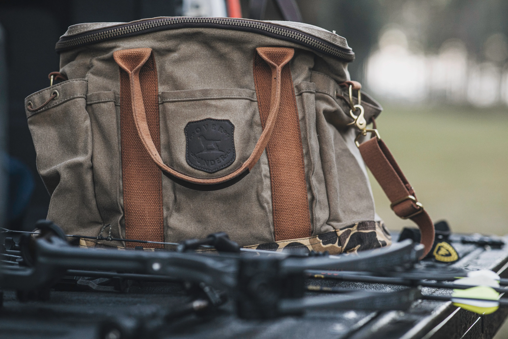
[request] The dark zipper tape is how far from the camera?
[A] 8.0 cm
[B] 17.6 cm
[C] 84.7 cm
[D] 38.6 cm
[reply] C
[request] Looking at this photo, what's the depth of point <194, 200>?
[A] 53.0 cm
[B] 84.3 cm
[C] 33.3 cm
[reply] B
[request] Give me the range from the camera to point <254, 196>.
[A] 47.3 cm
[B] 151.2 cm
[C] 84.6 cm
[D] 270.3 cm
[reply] C
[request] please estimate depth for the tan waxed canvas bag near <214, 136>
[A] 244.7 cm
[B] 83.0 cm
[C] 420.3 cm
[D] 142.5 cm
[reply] B
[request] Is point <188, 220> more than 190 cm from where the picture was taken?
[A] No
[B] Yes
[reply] A
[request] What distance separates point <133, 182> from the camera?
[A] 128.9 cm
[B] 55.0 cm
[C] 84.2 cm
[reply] C
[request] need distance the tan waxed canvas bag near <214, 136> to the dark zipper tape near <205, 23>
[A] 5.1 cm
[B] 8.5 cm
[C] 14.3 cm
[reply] C
